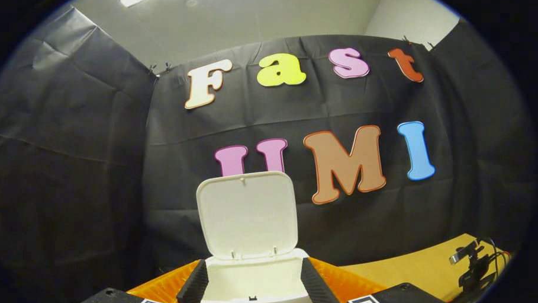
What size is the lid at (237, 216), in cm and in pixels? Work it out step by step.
True size ≈ 18.4 cm
Edges: (200, 221), (296, 209)
Apparent size = sqrt((296 - 200)^2 + (221 - 209)^2) = 97 px
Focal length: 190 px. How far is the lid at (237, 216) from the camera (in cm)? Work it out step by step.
Distance = focal length * true size / apparent size = 190 * 18.4 / 97 = 36.0 cm
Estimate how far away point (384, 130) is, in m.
0.601
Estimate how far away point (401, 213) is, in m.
0.571
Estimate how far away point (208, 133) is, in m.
0.774
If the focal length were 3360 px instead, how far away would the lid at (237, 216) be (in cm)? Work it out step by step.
Distance = focal length * true size / apparent size = 3360 * 18.4 / 97 = 637.4 cm
